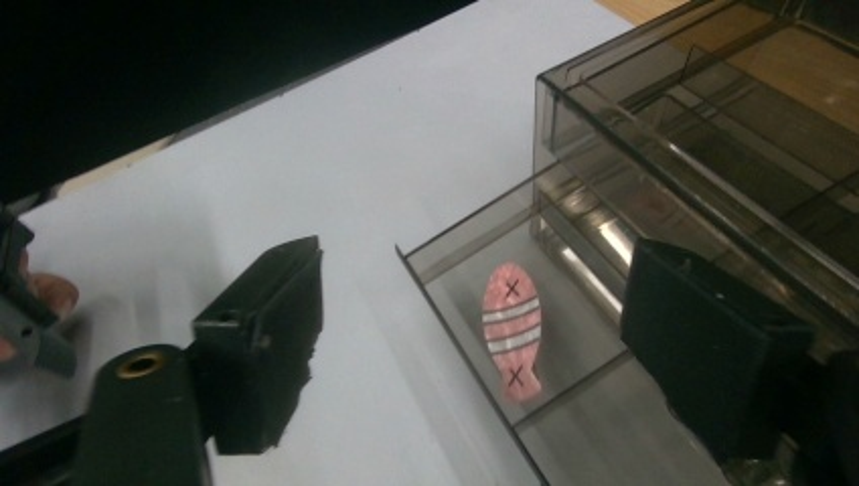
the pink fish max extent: 6cm
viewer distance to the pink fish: 18cm
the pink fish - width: 2cm
